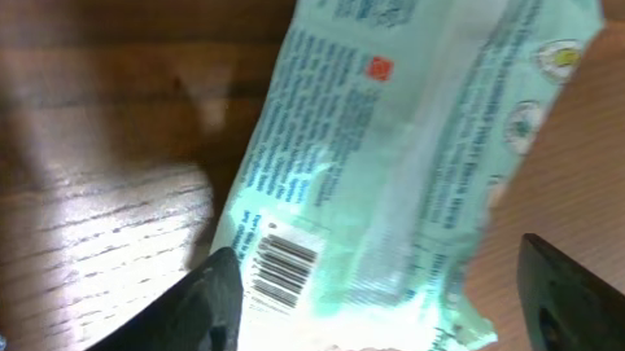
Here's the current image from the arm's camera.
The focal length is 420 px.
Question: Given the packet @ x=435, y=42, is the small barcode left or right of it in the image?
Answer: Left.

Question: The small barcode stays where it is. Does the packet need to move up or down in the image to get there?
Answer: Down.

